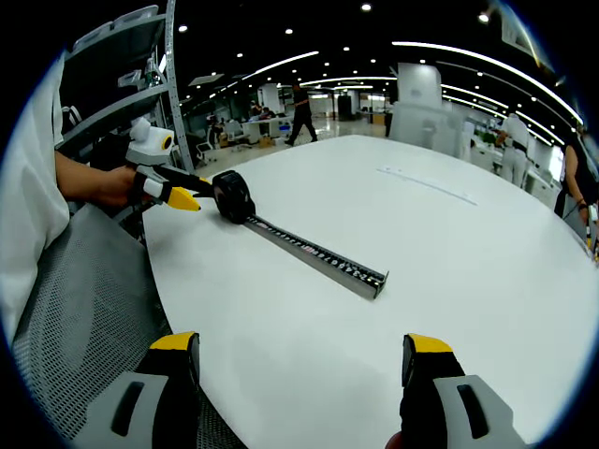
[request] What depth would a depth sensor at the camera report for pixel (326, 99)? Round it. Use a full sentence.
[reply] From where the picture was taken, pixel (326, 99) is about 496 centimeters away.
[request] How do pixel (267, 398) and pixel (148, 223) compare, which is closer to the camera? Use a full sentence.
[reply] Of pixel (267, 398) and pixel (148, 223), the camera is closer to pixel (267, 398).
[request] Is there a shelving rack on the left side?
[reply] Yes, there's a grey metal rack at the upper left.
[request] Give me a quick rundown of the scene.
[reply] A big white table fills most of the view, with a tape measure lying on it and a hand-held gripper next to it on the left. Two black and grey gripper jaws with yellow tips show at the bottom edge. Behind the table is an open office with people, desks and strip lights on a dark ceiling.
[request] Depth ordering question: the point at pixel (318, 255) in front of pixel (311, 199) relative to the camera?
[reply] Yes
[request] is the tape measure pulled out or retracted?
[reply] Pulled out
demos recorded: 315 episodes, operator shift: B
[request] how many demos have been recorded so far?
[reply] 315 episodes
